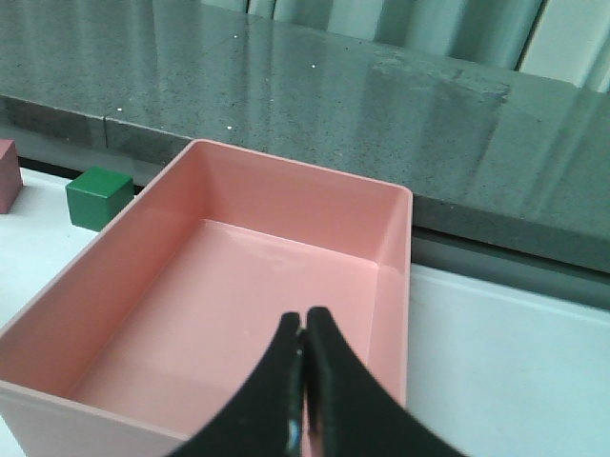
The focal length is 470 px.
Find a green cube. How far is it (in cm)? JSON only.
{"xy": [100, 192], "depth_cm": 49.4}
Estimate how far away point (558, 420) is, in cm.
41.3
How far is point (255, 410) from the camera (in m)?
0.07
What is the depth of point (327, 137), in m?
0.59
